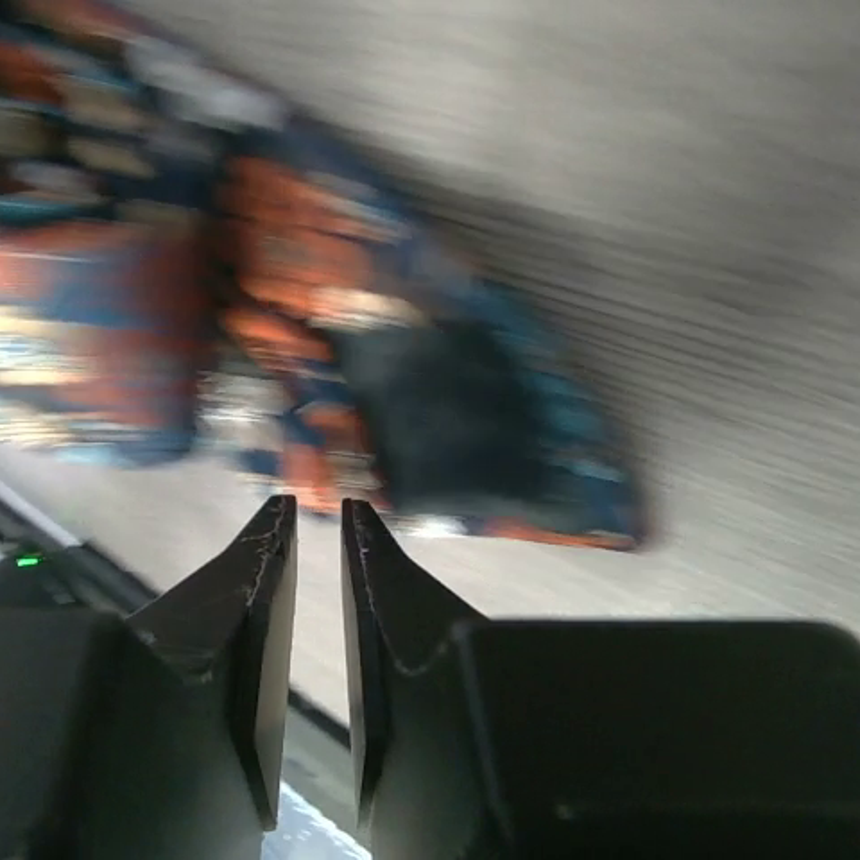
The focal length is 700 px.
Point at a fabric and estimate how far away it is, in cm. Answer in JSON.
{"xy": [97, 237], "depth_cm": 10.4}
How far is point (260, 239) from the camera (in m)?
0.123
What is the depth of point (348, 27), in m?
0.103
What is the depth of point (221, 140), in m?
0.121
